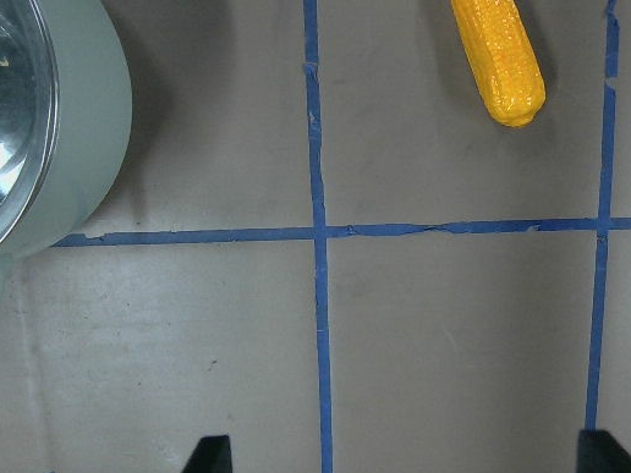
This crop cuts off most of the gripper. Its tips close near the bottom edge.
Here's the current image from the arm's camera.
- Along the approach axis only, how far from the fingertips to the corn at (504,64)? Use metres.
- 0.262 m
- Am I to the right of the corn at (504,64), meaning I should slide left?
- nope
